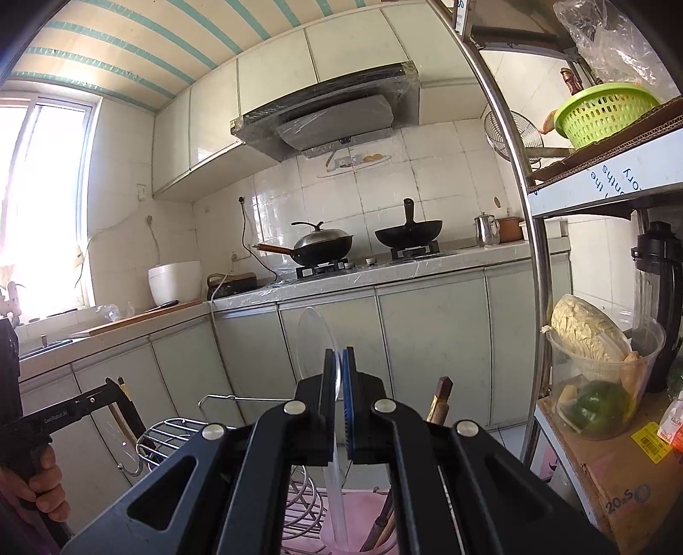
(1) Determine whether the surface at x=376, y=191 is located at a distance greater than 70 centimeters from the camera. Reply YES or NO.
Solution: YES.
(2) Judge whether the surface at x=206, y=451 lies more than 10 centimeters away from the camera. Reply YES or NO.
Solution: NO.
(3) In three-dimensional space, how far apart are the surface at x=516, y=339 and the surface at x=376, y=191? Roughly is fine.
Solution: 105 centimeters.
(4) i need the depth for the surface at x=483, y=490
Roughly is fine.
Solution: 4 centimeters.
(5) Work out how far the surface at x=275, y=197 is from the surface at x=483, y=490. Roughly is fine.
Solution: 170 centimeters.
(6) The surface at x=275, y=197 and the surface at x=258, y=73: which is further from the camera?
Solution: The surface at x=275, y=197.
